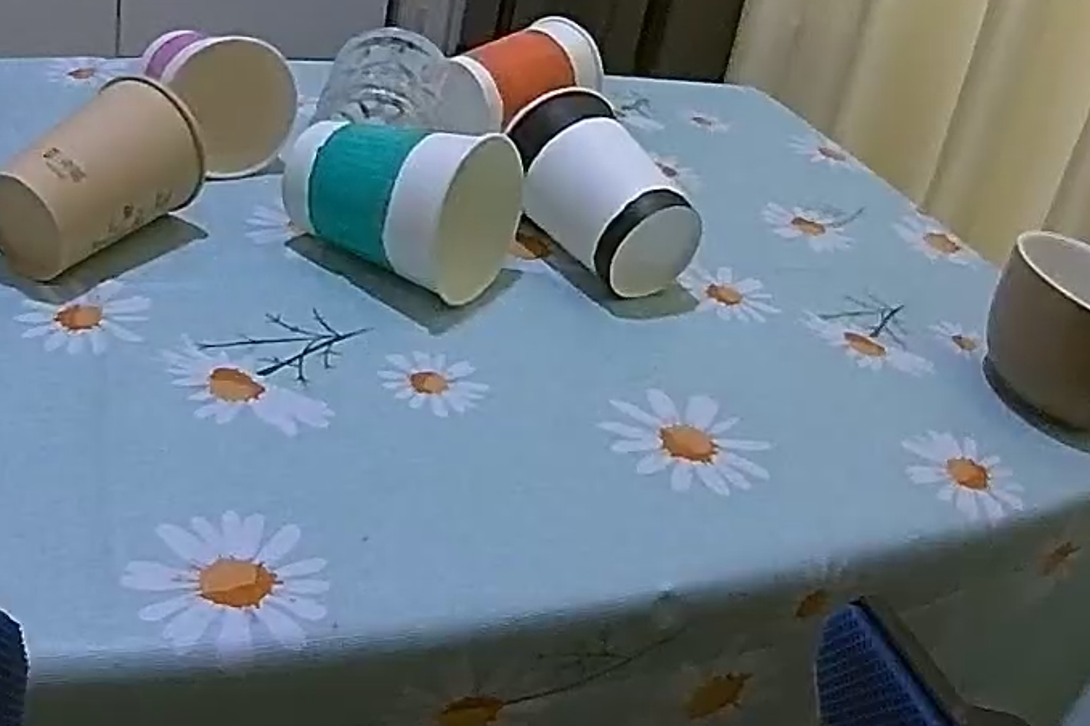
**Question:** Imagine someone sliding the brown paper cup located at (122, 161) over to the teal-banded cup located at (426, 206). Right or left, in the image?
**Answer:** right

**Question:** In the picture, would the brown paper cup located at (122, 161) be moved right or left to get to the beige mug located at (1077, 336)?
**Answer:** right

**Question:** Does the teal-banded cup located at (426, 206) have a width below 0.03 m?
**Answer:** nope

